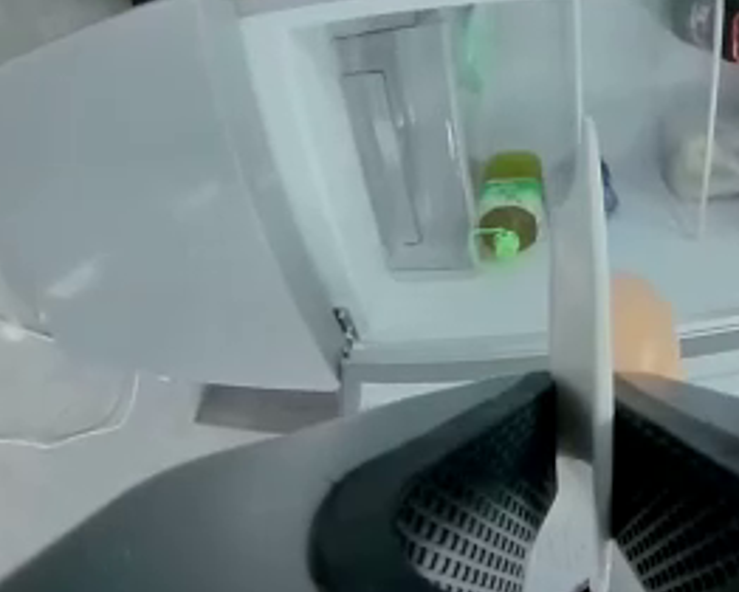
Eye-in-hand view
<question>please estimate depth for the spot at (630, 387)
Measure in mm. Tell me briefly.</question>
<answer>The spot at (630, 387) lies at roughly 89 millimetres from the camera.</answer>
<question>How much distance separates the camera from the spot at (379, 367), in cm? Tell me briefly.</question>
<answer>The spot at (379, 367) is at a depth of 61 centimetres.</answer>
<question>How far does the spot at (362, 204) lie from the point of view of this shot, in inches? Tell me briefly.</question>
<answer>Measured from the camera, the spot at (362, 204) is 25 inches away.</answer>
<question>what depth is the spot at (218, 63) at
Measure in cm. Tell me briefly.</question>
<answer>In camera coordinates, the spot at (218, 63) has a depth of 40 centimetres.</answer>
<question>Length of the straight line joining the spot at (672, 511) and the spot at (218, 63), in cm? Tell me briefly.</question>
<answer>The spot at (672, 511) and the spot at (218, 63) sit about 47 centimetres from each other.</answer>
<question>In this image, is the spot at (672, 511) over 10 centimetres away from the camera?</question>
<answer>No.</answer>
